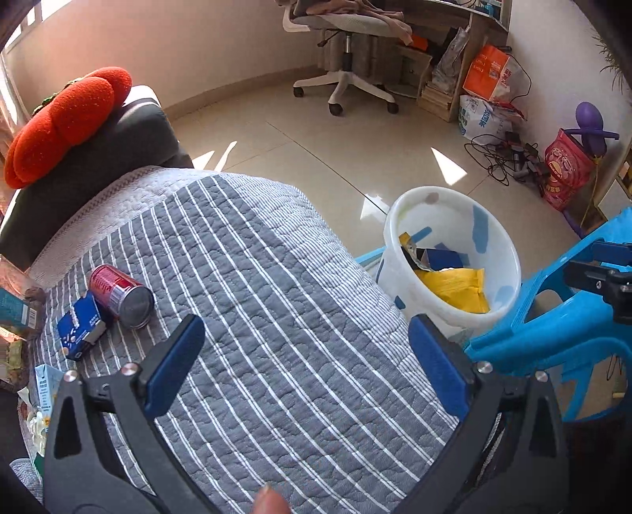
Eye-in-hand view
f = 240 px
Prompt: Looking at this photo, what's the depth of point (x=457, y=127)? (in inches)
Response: 40.7

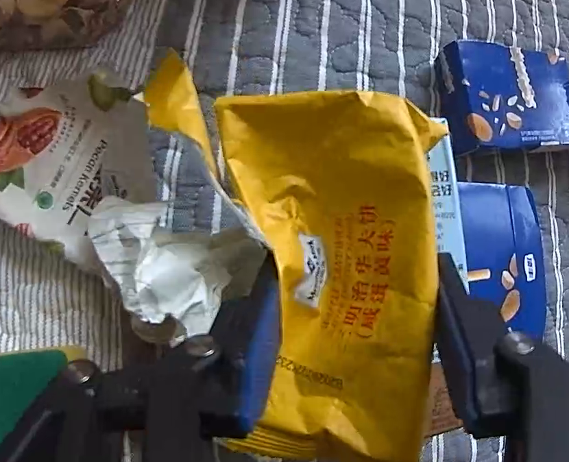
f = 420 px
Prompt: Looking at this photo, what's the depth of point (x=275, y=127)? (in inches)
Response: 4.7

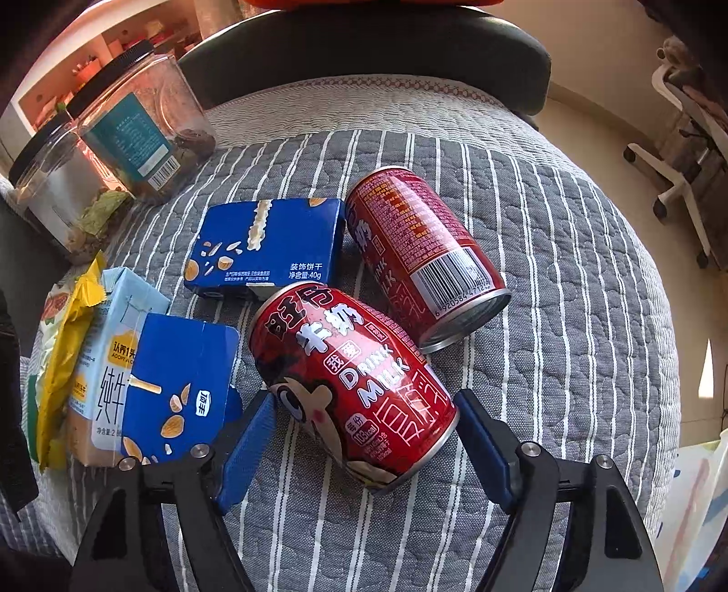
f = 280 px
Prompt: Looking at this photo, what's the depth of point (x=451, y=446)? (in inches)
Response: 4.9

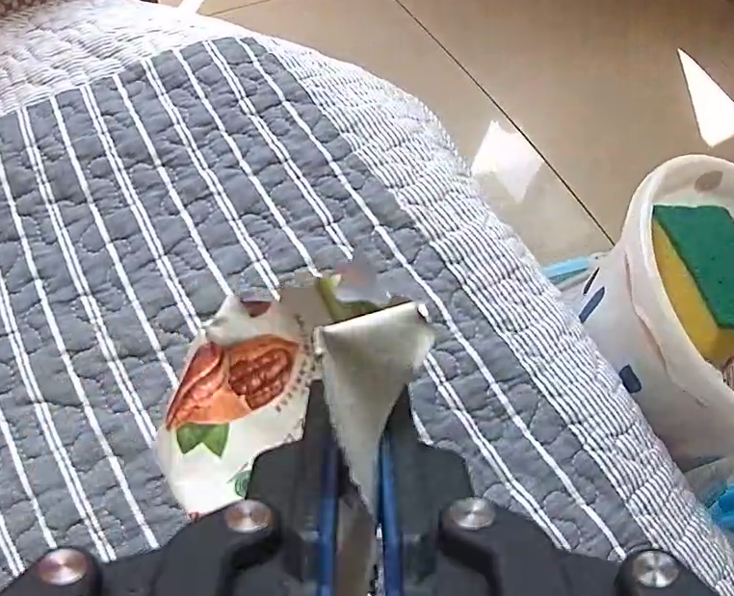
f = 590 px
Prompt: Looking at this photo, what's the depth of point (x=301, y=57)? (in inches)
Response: 14.3

